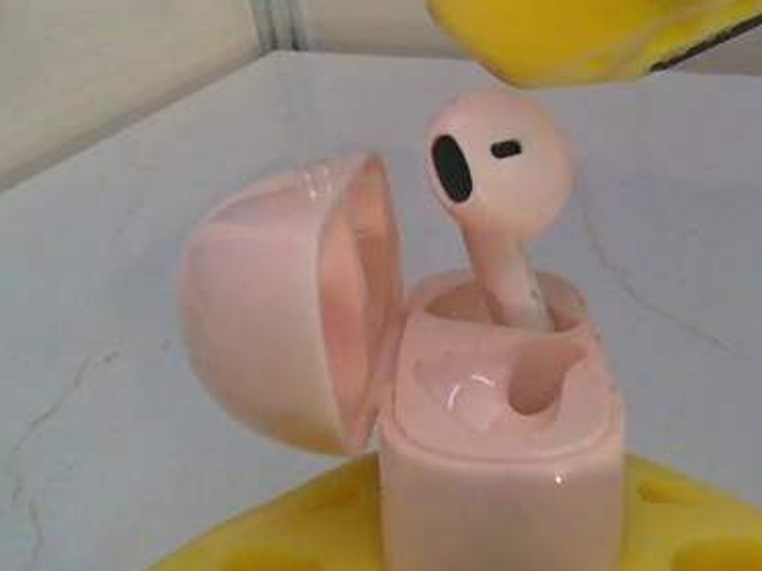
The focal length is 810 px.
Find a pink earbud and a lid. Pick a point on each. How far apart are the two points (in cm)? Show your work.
Pink earbud: at (500, 167), depth ≈ 7.8 cm
Lid: at (290, 270), depth ≈ 7.3 cm
Gap in the image plane ≈ 2.1 cm
Depth gap = 7.8 − 7.3 = 0.5 cm
Distance = √(gap in the image plane² + depth gap²) = √(2.1² + 0.5²) = 2.2 cm
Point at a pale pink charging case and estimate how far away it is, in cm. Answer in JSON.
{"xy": [500, 417], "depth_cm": 7.0}
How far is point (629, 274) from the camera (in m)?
0.382
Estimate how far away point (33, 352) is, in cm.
37.4
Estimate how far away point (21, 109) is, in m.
0.583
